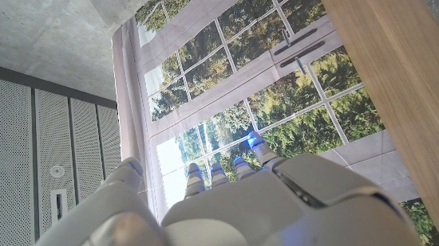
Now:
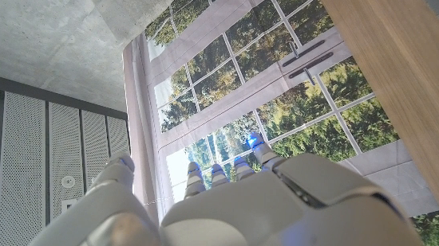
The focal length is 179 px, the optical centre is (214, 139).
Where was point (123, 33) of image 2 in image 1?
[112, 17]
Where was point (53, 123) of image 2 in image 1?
[39, 111]
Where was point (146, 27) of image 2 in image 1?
[136, 11]
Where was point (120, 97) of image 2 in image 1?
[110, 85]
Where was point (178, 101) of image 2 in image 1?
[169, 89]
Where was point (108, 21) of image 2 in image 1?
[96, 4]
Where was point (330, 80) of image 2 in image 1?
[321, 70]
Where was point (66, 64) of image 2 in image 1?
[52, 49]
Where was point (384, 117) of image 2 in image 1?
[371, 107]
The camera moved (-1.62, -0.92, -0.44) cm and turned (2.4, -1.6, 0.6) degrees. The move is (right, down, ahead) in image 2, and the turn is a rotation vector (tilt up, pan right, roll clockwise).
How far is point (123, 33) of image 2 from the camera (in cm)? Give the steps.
Same point in image 1: (112, 17)
Lens distortion: small, but non-square pixels can throw off triangulation
Depth by eye ≈ 102.0 cm
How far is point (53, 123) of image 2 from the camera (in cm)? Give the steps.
Same point in image 1: (39, 111)
Lens distortion: small
Without the rotation = (39, 111) rotated by (-2.4, 1.6, -0.6) degrees = (49, 121)
Shift in x = 49 − 53 = -4 px, too small to triangulate
Depth by eye ≈ 119.6 cm
